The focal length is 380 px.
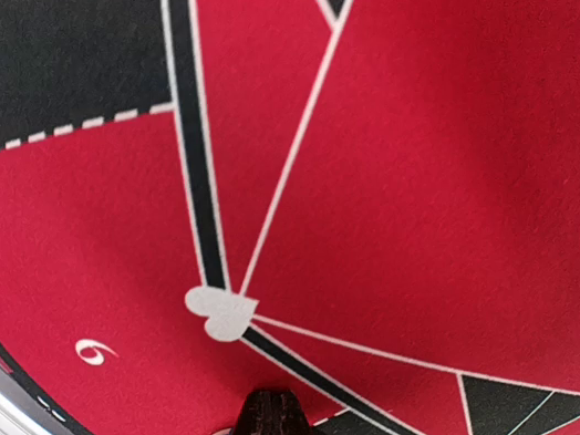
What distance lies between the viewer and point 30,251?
78 millimetres

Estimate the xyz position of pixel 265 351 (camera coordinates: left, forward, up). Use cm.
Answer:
(0.6, 8.5, -3.2)

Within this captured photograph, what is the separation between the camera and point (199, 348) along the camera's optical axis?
86 mm

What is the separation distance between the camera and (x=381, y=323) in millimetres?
80

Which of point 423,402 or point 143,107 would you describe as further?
point 423,402

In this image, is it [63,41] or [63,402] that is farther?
[63,402]

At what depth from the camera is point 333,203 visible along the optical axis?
0.069 m

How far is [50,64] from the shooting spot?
0.059m

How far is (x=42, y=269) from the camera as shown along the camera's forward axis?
79mm

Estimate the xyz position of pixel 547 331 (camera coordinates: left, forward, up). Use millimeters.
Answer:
(-68, 81, -30)

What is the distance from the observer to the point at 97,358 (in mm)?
91

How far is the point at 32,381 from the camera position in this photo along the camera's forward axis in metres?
0.101

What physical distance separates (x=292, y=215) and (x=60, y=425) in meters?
0.139

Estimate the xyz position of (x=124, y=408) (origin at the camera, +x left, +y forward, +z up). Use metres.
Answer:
(0.051, 0.101, -0.061)

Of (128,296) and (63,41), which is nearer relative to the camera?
(63,41)

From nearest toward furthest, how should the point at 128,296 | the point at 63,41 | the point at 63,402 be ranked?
the point at 63,41 < the point at 128,296 < the point at 63,402

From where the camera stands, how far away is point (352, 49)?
57mm

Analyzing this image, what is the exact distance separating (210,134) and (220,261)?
2.6cm

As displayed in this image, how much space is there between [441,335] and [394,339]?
0.012 meters

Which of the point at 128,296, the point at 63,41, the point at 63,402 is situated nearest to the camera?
the point at 63,41

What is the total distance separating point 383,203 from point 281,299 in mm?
29

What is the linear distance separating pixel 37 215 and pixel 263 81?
0.196 feet
